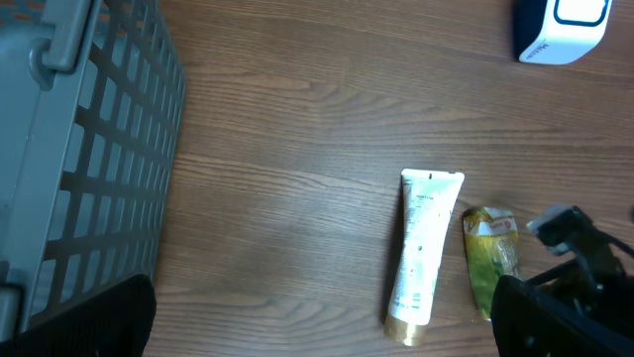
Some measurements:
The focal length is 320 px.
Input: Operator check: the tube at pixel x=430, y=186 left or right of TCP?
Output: right
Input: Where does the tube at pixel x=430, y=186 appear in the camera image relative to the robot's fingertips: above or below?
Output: above
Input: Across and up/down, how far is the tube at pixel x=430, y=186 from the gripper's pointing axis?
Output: 5.5 in right and 4.4 in down
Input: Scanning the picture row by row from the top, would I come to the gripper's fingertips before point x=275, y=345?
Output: yes
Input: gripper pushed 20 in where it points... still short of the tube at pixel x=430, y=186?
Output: no
